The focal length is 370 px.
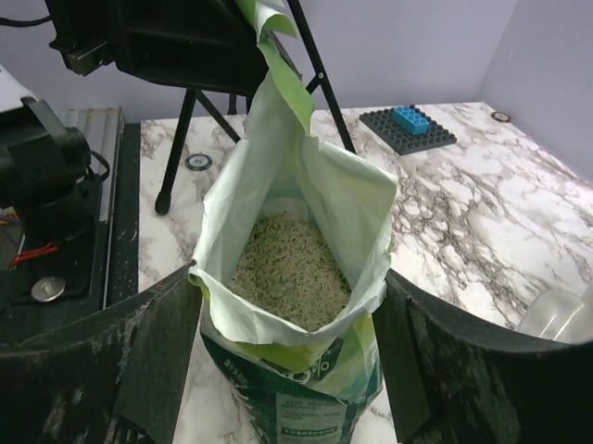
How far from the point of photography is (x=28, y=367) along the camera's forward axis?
55 mm

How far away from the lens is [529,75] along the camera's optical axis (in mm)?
697

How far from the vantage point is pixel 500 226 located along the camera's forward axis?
0.502 m

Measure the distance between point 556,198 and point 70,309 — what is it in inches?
26.44

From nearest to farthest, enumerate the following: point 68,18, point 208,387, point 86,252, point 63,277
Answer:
point 68,18 < point 208,387 < point 63,277 < point 86,252

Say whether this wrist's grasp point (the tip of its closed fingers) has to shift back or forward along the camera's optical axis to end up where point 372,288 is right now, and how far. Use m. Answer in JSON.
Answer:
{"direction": "back", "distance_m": 0.025}

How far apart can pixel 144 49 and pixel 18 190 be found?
0.783 feet

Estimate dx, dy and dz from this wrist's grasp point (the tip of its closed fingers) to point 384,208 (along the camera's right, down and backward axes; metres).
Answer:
(0.042, -0.026, -0.002)

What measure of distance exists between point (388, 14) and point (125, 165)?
514mm

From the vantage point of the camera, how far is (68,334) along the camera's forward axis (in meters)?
0.080

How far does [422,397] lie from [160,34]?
0.572 ft

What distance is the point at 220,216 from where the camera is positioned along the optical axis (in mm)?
145

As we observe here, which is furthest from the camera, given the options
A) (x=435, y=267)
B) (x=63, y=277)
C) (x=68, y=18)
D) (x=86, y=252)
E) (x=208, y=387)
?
(x=435, y=267)

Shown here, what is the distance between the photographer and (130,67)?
17.2 cm

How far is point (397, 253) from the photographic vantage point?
1.469 feet

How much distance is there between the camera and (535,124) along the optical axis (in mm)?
700

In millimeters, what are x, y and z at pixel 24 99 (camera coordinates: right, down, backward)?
(-251, -114, -329)

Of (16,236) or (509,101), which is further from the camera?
(509,101)

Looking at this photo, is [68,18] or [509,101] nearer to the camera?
[68,18]

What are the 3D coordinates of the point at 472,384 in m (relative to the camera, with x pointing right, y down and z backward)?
(0.030, 0.028, -0.063)

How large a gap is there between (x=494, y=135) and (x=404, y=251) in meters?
0.397

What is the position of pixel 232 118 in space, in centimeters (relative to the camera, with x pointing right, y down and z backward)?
(-11.7, -18.4, -63.6)

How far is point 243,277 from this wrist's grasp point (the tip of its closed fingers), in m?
0.047

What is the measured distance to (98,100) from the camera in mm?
612

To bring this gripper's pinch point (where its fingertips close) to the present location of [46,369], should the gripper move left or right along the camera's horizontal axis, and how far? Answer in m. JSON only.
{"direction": "left", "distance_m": 0.035}

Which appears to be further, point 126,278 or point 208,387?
point 126,278

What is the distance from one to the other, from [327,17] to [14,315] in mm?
607
